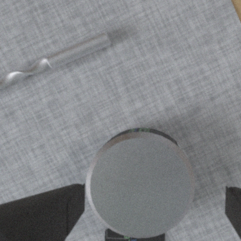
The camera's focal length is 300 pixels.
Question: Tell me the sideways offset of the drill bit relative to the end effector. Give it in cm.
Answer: The lateral offset of the drill bit from the gripper fingertips is 8.0 cm left.

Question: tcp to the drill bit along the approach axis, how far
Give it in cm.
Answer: The drill bit lies ahead of the gripper tips, along the gripper axis, by 8.1 cm.

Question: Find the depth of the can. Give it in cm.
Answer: From the lens, the can is about 22.6 cm away.

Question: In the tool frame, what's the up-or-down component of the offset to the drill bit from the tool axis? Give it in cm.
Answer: The up/down move of the end effector in its own frame that lines it up with the drill bit is 8.7 cm up.

